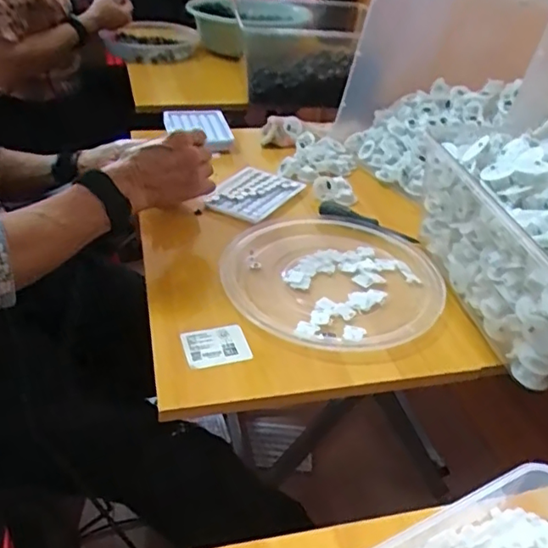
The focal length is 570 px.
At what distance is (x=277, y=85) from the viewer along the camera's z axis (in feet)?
3.823

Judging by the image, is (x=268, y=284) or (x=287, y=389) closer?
(x=287, y=389)

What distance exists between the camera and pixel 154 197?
0.588m

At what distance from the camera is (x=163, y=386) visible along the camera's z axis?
0.492 m

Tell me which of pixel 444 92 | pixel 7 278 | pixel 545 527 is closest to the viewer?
pixel 545 527

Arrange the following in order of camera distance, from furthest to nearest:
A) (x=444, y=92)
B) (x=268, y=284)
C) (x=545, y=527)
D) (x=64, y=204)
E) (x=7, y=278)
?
(x=444, y=92) > (x=268, y=284) > (x=64, y=204) > (x=7, y=278) > (x=545, y=527)

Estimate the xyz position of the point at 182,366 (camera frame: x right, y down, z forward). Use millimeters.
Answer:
(-83, 84, 514)

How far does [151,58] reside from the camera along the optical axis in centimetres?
139.0

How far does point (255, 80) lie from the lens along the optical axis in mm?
1190

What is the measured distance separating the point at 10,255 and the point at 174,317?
0.167 metres

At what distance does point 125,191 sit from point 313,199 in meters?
0.313

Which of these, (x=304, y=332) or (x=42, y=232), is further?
(x=304, y=332)

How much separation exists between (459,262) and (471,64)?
1.402 ft

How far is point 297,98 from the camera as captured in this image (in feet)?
3.592

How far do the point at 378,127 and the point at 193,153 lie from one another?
16.63 inches

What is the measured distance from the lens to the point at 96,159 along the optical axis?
715mm

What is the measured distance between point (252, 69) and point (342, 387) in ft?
2.827

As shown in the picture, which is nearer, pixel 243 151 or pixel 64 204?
pixel 64 204

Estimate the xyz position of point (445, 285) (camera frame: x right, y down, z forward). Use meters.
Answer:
(0.185, 0.012, 0.612)

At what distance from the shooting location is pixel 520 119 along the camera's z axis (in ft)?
2.213

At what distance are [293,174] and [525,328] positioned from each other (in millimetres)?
457

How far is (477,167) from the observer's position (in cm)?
56.1

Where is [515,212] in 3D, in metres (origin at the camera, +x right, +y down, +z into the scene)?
(0.213, -0.054, 0.501)
